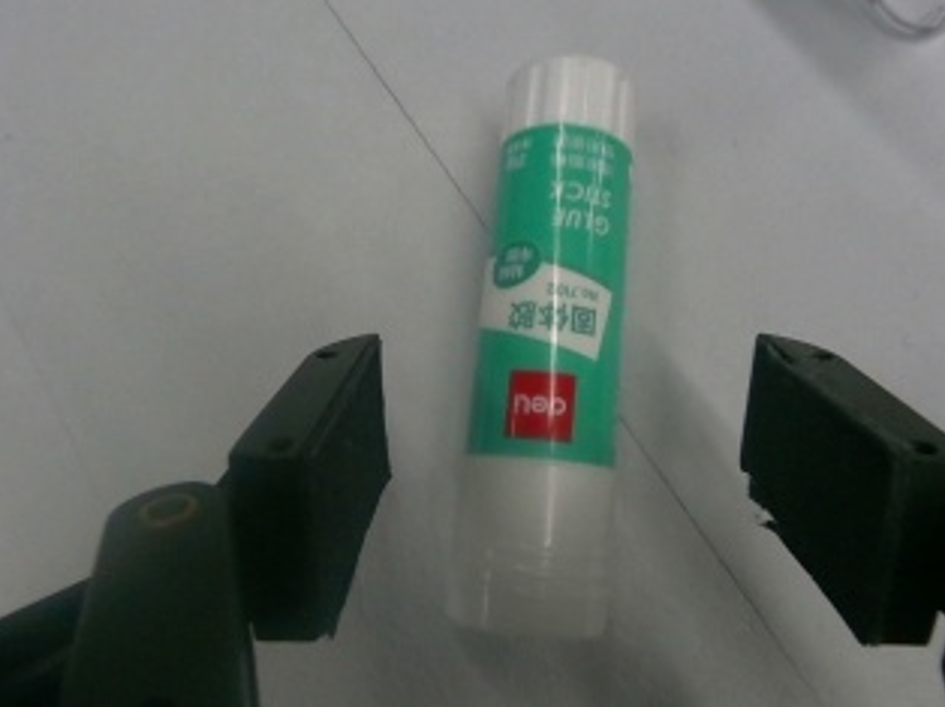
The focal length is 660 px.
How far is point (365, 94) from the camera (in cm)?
14.2
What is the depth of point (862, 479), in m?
0.070
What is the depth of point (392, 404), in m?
0.127
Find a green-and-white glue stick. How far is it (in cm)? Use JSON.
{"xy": [537, 488], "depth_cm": 9.7}
